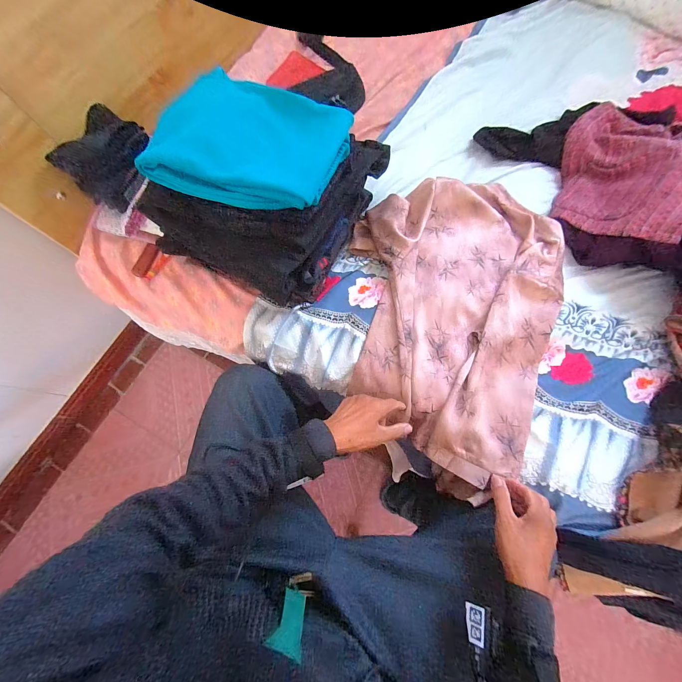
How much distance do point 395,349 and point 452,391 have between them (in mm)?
128

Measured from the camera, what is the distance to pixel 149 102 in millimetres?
643

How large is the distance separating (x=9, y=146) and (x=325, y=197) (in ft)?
1.684

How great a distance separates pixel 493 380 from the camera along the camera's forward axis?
0.571 meters

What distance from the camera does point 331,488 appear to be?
3.106ft

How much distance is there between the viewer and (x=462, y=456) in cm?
53.8

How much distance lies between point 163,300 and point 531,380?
77.9cm

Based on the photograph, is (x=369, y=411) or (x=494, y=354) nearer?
(x=369, y=411)

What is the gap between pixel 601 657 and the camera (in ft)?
2.682

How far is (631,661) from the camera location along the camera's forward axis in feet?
2.679

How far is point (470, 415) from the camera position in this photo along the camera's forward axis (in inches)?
21.59

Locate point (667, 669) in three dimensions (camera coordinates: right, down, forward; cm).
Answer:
(88.5, 89.2, 80.9)

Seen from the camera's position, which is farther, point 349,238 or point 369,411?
point 349,238

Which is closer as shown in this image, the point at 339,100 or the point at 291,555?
the point at 291,555

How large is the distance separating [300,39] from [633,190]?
2.885 feet

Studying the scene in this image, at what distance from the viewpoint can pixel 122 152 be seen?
530 millimetres

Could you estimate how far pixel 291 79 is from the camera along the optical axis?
72.7 cm

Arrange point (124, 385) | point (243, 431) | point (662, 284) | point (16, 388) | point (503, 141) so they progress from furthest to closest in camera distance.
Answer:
point (124, 385) > point (16, 388) > point (503, 141) > point (662, 284) > point (243, 431)

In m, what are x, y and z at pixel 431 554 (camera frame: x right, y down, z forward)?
(0.137, 0.322, 0.451)

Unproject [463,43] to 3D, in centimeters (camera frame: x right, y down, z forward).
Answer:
(34.0, -82.7, 82.9)

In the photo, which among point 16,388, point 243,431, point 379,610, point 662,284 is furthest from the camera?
point 16,388

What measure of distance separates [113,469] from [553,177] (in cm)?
149.7

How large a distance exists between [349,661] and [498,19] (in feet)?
4.855
